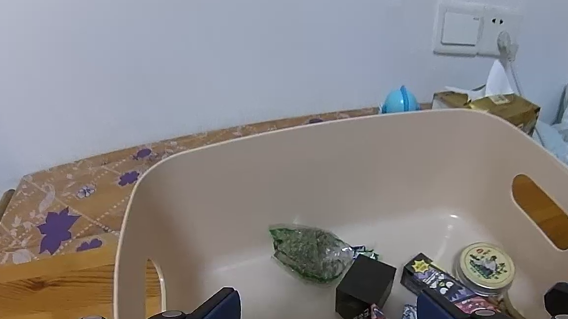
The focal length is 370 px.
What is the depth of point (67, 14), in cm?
32.3
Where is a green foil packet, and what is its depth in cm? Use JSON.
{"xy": [310, 251], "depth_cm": 28.9}
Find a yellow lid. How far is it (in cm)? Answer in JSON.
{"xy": [485, 265], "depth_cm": 28.6}
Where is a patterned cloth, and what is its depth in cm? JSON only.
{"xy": [69, 199], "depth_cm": 38.2}
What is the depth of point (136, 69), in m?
0.41
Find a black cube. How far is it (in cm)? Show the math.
Location: (363, 287)
Endpoints: (342, 278), (385, 302)
Apparent span = sqrt((385 - 342)^2 + (302 - 278)^2) = 49 px
True span: about 3.6 cm
Distance from the camera = focal length * true span / apparent span = 370 * 3.6 / 49 = 27.2 cm
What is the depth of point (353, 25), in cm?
46.0
